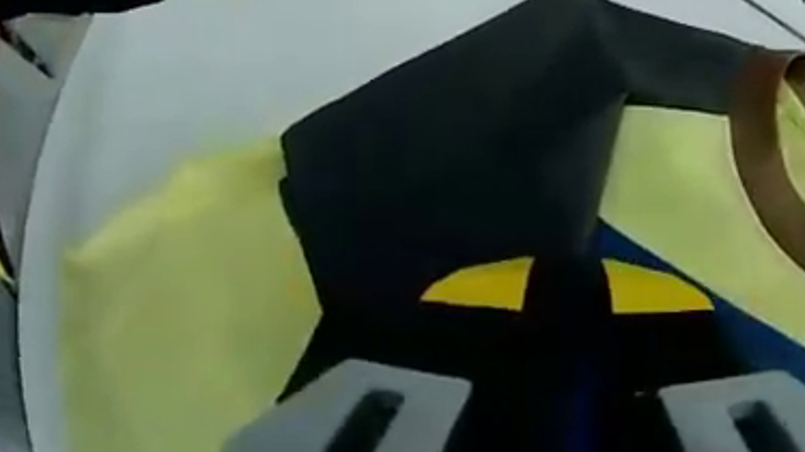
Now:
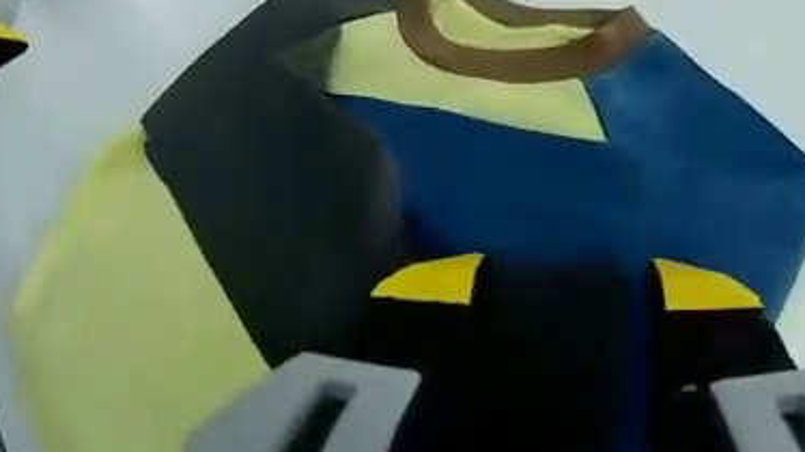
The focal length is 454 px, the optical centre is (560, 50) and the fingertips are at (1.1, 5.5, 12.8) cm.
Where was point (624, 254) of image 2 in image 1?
out of view
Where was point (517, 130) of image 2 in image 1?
out of view
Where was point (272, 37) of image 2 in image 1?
[527, 84]
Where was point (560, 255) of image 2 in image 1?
out of view
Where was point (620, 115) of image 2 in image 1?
out of view
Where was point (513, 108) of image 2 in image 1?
out of view
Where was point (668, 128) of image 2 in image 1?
out of view
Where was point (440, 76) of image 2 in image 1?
[786, 269]
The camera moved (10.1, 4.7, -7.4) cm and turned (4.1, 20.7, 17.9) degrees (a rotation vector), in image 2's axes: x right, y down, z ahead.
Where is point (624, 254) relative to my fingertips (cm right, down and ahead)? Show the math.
Match in image 1: out of view, so can't triangulate
Depth by eye ≈ 13.5 cm
Right of the camera ≈ 2.1 cm
Down from the camera ≈ 6.6 cm
From the fingertips = (right, down, depth) - fingertips = (2.1, 6.6, 13.5) - (1.1, 5.5, 12.8) = (1.0, 1.1, 0.7) cm
Between the fingers? maybe
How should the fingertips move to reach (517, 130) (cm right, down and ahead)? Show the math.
Match in image 1: out of view, so can't triangulate
Depth by eye ≈ 17.9 cm
Right of the camera = (x - centre x) * depth / focal length = (517 - 560) * 17.9 / 454 = -1.7 cm
Down from the camera = (y - centre y) * depth / focal length = (130 - 50) * 17.9 / 454 = 3.2 cm
From the fingertips = (right, down, depth) - fingertips = (-1.7, 3.2, 17.9) - (1.1, 5.5, 12.8) = (-2.8, -2.3, 5.1) cm
Between the fingers? no
